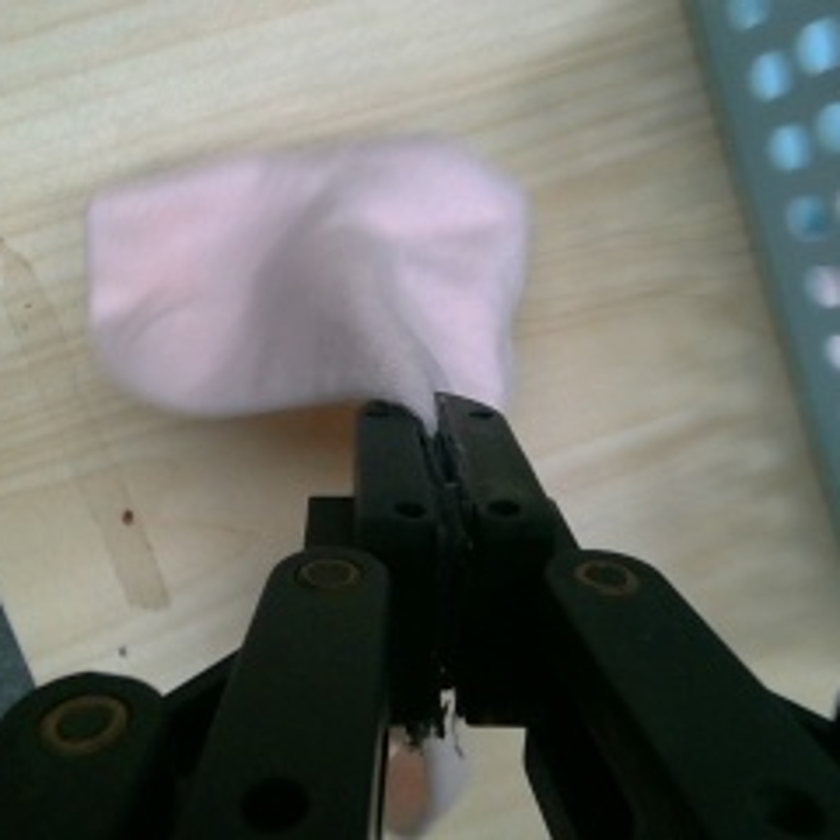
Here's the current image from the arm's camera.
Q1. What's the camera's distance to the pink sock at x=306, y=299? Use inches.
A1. Estimated at 6.0 inches.

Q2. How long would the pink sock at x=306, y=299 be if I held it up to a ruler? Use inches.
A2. I'd put the pink sock at x=306, y=299 at 3.7 inches.

